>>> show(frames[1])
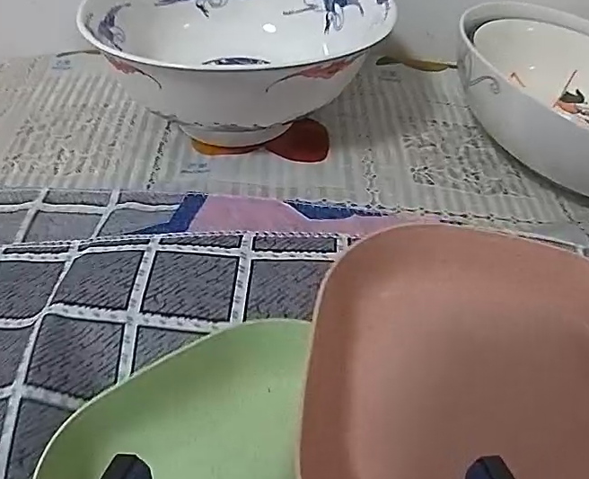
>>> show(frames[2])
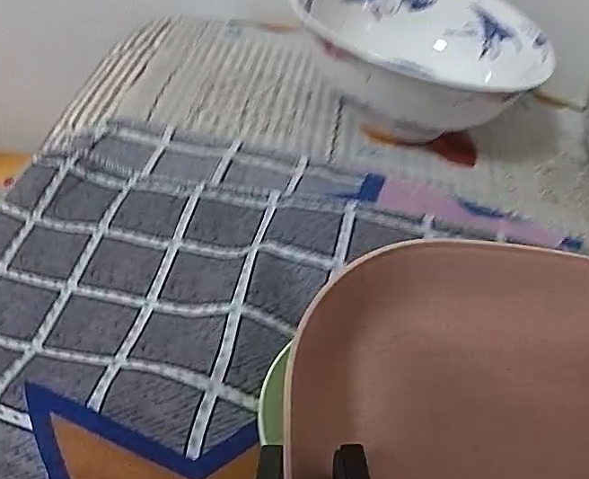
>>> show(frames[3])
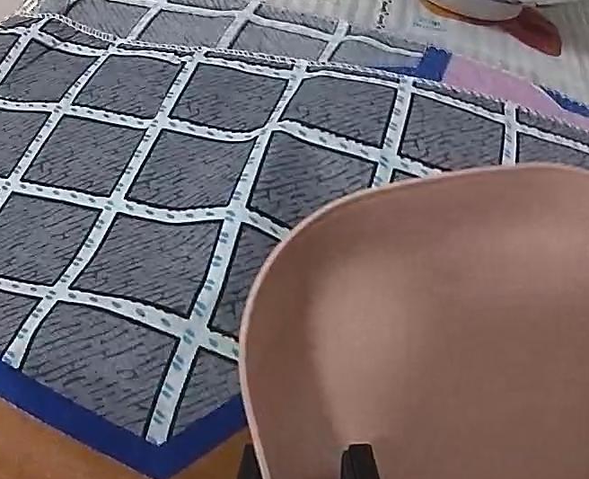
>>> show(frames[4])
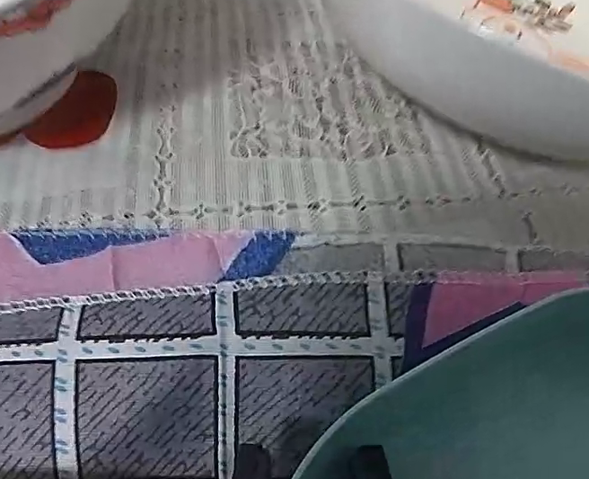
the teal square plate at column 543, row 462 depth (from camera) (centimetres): 13.1
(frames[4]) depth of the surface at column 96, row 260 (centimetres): 15.7
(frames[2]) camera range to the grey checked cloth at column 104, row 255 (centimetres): 26.8
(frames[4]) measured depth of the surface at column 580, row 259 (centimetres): 17.3
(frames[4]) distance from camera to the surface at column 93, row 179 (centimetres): 18.9
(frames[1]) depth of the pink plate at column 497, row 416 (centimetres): 17.7
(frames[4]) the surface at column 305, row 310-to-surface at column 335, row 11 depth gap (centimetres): 4.2
